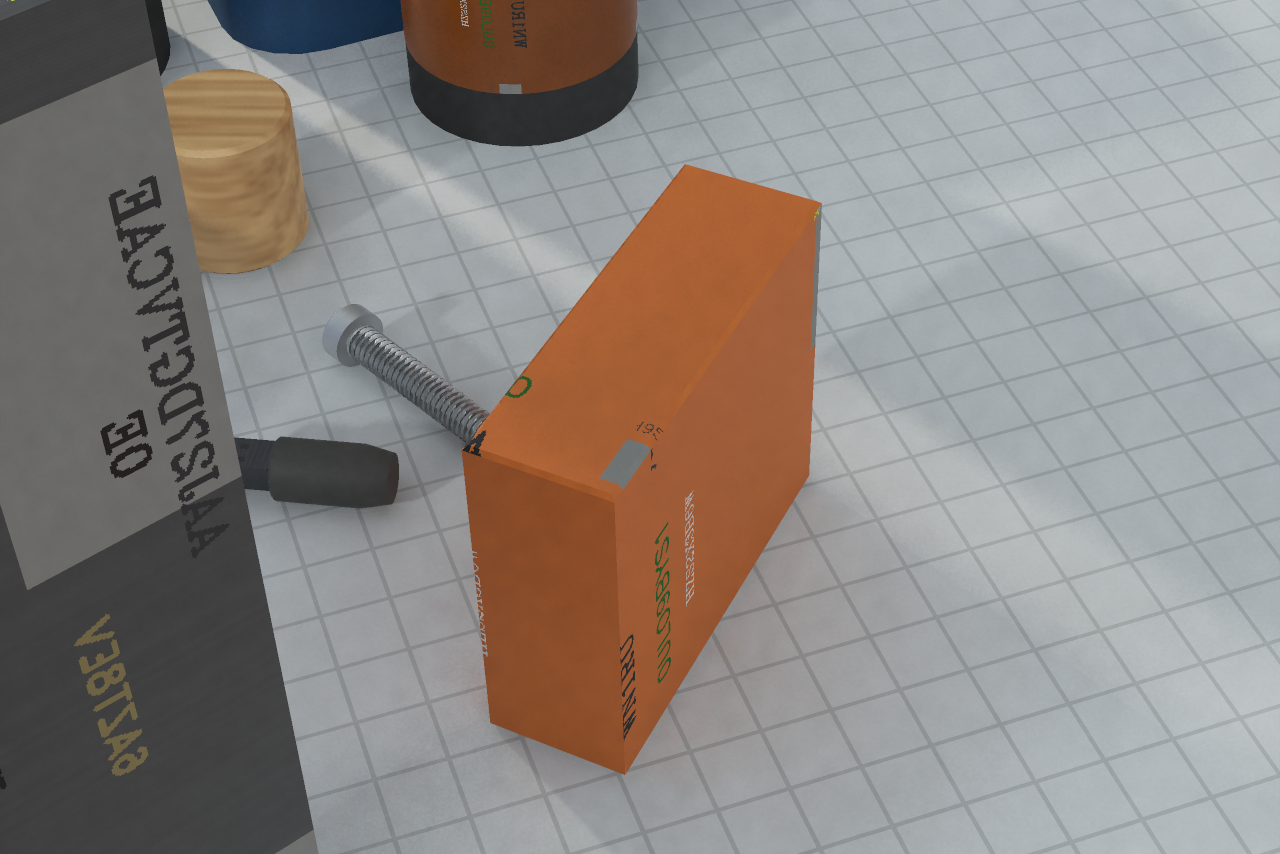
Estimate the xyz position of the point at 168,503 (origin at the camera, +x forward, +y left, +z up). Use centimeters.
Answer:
(22.9, 4.9, -0.8)

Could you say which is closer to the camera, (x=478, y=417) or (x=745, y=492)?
(x=745, y=492)

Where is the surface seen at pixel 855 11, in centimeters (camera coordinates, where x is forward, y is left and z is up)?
(56.0, -5.4, 10.5)

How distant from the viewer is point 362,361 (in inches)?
18.09

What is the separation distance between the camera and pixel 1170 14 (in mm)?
556

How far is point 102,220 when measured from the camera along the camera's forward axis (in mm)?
203

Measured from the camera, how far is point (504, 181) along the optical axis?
20.17 inches

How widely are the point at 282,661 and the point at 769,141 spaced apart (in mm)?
185

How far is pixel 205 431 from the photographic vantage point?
0.744ft

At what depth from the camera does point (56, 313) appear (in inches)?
8.10

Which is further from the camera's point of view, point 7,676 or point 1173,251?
point 1173,251

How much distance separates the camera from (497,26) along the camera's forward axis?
0.499 metres

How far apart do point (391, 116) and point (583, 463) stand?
209 mm

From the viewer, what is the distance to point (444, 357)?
1.538 ft

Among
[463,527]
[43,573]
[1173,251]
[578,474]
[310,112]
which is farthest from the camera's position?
[310,112]

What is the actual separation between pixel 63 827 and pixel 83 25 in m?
0.098
